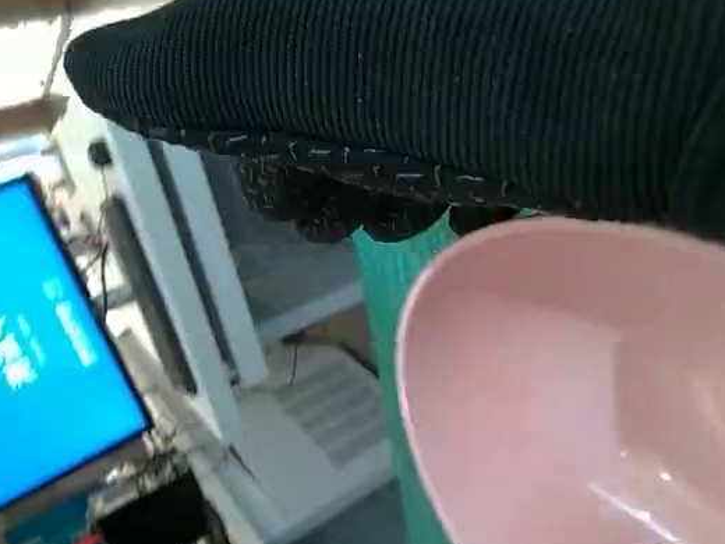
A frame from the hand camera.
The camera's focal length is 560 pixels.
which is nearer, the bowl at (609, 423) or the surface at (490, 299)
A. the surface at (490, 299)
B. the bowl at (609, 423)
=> A
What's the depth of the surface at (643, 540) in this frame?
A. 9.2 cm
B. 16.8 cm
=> B
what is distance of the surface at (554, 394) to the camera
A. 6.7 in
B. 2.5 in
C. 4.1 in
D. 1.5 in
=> A
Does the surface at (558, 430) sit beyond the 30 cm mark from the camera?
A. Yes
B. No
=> B
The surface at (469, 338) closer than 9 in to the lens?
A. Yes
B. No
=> A
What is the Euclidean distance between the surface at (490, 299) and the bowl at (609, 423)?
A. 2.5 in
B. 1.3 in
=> A
